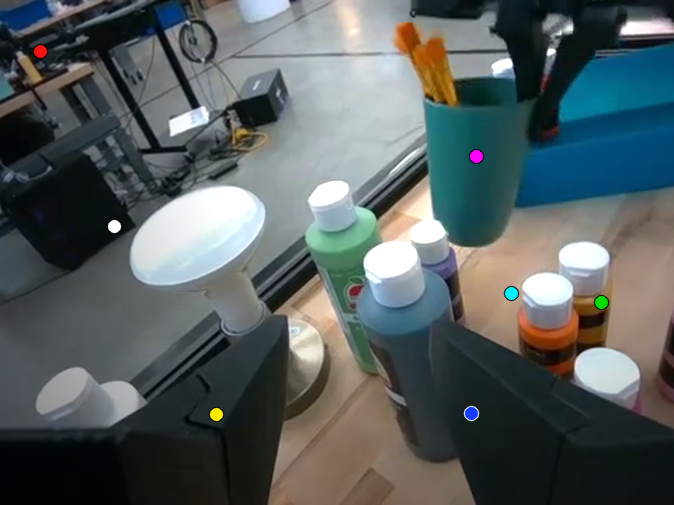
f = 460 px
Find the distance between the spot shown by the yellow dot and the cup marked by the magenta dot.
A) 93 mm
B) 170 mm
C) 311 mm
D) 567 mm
C

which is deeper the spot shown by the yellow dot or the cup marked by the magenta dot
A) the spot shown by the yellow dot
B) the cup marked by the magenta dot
B

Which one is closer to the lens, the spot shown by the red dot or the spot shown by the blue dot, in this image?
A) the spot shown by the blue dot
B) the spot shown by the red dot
A

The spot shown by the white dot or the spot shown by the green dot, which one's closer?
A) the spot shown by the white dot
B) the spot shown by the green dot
B

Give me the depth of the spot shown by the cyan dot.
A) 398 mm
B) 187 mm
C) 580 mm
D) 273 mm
A

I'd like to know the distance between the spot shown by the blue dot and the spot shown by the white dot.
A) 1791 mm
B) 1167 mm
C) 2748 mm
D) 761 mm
C

